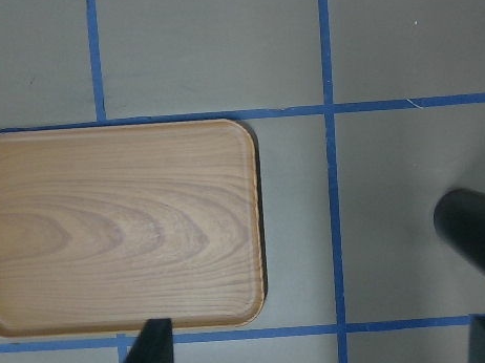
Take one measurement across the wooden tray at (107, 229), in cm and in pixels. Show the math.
Physical size ≈ 22.3 cm
Edges: (109, 127), (121, 330)
Size in pixels = √((121 − 109)² + (330 − 127)²) = 203 px
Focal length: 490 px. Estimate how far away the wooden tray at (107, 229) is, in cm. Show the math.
Distance = focal length × physical size ÷ size in pixels = 490 × 22.3 ÷ 203 = 53.8 cm
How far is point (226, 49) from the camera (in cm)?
51.6
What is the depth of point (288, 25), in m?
0.51
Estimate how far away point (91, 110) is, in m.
0.52
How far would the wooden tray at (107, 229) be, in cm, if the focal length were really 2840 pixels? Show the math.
Distance = focal length × physical size ÷ size in pixels = 2840 × 22.3 ÷ 203 = 312.0 cm
